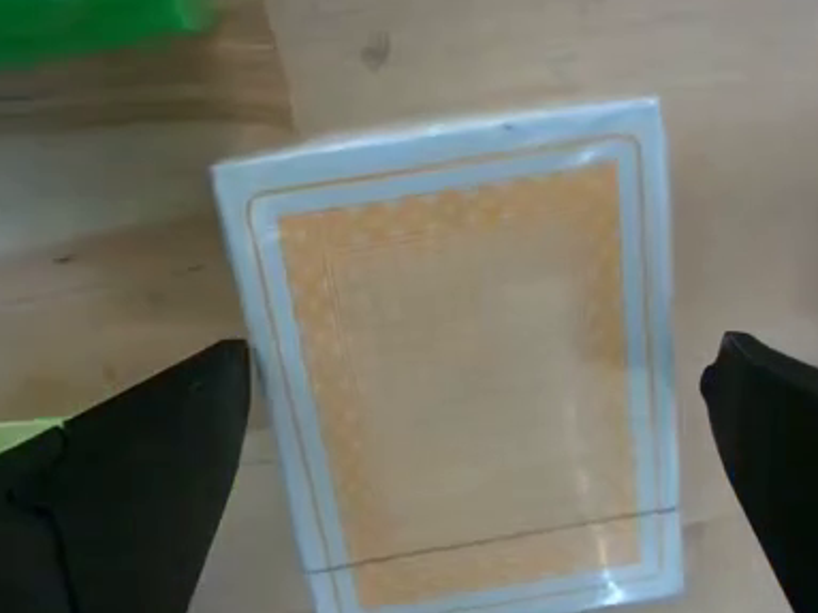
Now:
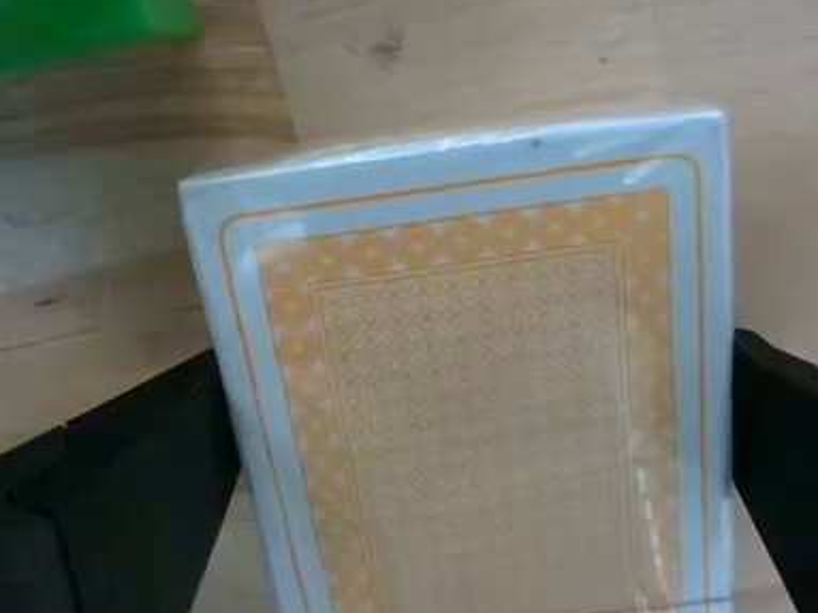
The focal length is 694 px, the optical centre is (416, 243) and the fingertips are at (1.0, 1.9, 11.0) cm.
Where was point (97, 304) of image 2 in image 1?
[109, 263]
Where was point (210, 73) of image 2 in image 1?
[221, 66]
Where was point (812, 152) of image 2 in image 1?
[724, 154]
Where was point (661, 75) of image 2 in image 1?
[603, 81]
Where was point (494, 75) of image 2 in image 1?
[466, 76]
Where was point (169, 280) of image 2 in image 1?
[178, 245]
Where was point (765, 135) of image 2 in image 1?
[684, 137]
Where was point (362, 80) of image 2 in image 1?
[354, 77]
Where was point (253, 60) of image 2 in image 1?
[259, 56]
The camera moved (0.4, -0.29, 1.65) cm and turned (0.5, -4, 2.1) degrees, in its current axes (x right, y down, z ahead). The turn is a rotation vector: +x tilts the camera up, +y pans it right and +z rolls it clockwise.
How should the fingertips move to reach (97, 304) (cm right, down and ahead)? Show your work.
In image 1: (109, 263)
Lens distortion: small
With the camera's turn undone = (109, 263) rotated by (-0.5, 4, -2.1) degrees = (166, 278)
Shift in x = 166 − 97 = 69 px
Pixels from centre = 166 − 416 = -250 px
Depth = (focal length × move right − pixels from centre × move ahead) / shift = (694 × 0.4 − (-250) × 1.65) / 69 = (277.6 − (-412.5)) / 69 = 690.1 / 69 = 10.0 cm
Right of the camera = (x − centre x) × depth / focal length = (97 − 416) × 10.0 / 694 = -4.6 cm
Down from the camera = (y − centre y) × depth / focal length = (304 − 243) × 10.0 / 694 = 0.9 cm
Offset = (right, down, depth) − fingertips = (-4.6, 0.9, 10.0) − (1.0, 1.9, 11.0) = (-5.6, -1.0, -1.0) cm
Between the fingers? no
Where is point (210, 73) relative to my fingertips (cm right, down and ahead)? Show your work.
In image 1: (221, 66)
Lens distortion: small
With the camera's turn undone = (221, 66) rotated by (-0.5, 4, -2.1) degrees = (267, 82)
Shift in x = 267 − 210 = 57 px
Pixels from centre = 267 − 416 = -149 px
Depth = (focal length × move right − pixels from centre × move ahead) / shift = (694 × 0.4 − (-149) × 1.65) / 57 = (277.6 − (-245.85)) / 57 = 523.45 / 57 = 9.2 cm
Right of the camera = (x − centre x) × depth / focal length = (210 − 416) × 9.2 / 694 = -2.7 cm
Down from the camera = (y − centre y) × depth / focal length = (73 − 243) × 9.2 / 694 = -2.3 cm
Offset = (right, down, depth) − fingertips = (-2.7, -2.3, 9.2) − (1.0, 1.9, 11.0) = (-3.7, -4.2, -1.8) cm
Between the fingers? no
